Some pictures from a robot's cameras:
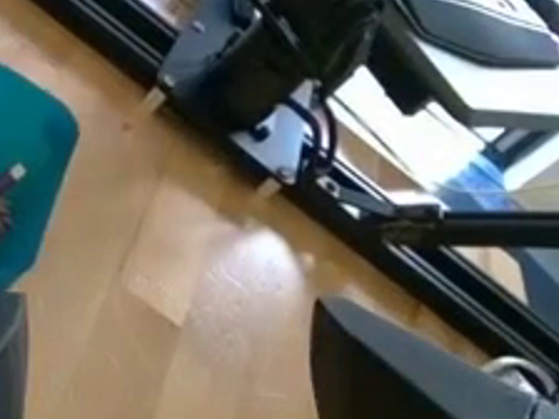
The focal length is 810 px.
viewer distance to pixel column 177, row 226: 51 cm
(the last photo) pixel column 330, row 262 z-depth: 62 cm
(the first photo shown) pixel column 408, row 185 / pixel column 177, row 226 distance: 27 cm
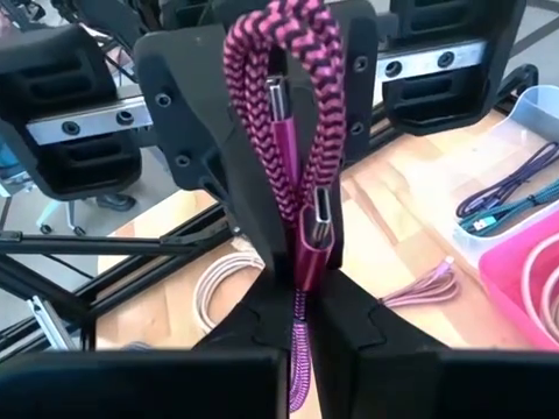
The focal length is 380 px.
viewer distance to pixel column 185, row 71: 11 cm
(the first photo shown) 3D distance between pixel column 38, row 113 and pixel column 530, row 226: 38 cm
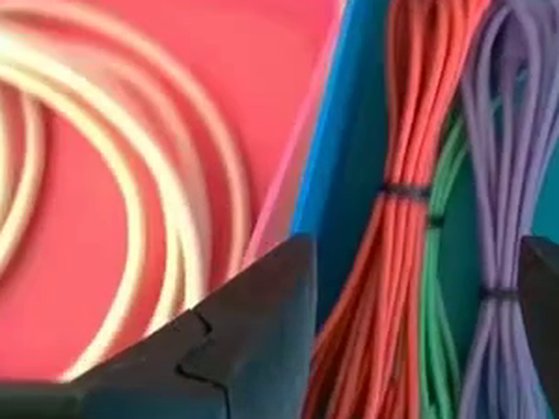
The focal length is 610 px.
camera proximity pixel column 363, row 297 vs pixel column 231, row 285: pixel column 231, row 285
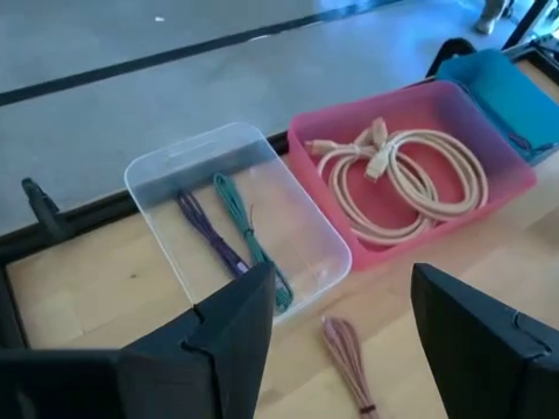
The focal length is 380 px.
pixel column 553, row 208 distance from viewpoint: 49 cm
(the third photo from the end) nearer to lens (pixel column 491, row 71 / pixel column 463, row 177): pixel column 491, row 71
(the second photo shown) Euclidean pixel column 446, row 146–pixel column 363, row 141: 46 cm
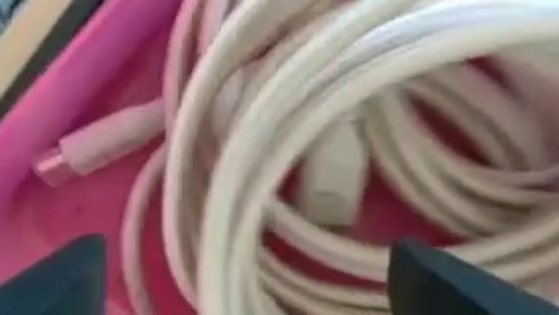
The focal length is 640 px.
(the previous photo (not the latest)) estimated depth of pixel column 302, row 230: 40 cm
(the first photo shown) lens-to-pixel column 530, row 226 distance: 63 cm
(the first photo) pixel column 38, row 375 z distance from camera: 37 cm
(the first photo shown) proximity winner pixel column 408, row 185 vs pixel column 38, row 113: pixel column 38, row 113
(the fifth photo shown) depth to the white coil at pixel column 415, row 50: 13 cm
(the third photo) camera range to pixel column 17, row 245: 22 cm
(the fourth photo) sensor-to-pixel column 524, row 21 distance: 200 cm
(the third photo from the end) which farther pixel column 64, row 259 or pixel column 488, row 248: pixel column 64, row 259
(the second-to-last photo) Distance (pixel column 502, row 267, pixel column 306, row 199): 26 cm
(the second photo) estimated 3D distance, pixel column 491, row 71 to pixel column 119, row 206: 236 cm
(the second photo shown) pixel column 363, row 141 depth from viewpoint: 15 cm
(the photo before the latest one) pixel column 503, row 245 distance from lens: 45 cm
